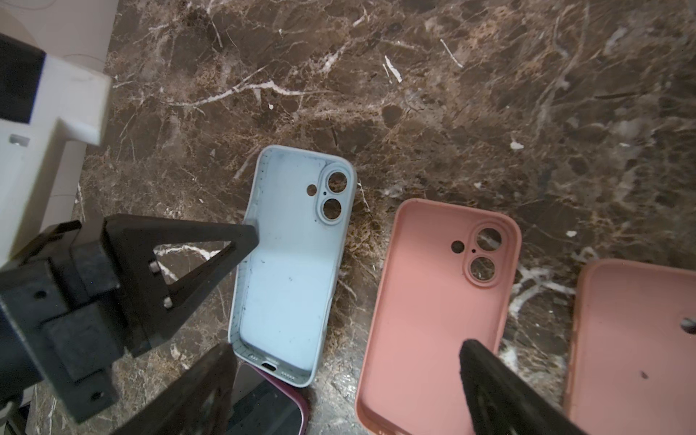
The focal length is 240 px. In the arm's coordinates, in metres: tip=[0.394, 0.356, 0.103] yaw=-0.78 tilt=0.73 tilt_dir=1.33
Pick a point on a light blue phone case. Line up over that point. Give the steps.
Light blue phone case: at (288, 272)
Spot straight below the gripper: (395, 309)
Offset right in the image ≈ -0.071 m
Offset up in the image ≈ 0.024 m
Image right, in the arm's axes = (cos(yaw), sin(yaw)) = (cos(-0.78), sin(-0.78)) = (0.711, -0.703)
Image up, in the arm's axes = (-sin(yaw), cos(yaw)) = (0.703, 0.711)
Move = offset right × image right + offset up × image up = -0.071 × (0.711, -0.703) + 0.024 × (0.703, 0.711) = (-0.034, 0.067) m
New position = tip + move = (0.394, 0.356) + (-0.034, 0.067) = (0.360, 0.423) m
Distance to move = √((-0.034)² + 0.067²) = 0.075 m
Lined up before the move (within 0.02 m)? 0.075 ≥ 0.02, so no
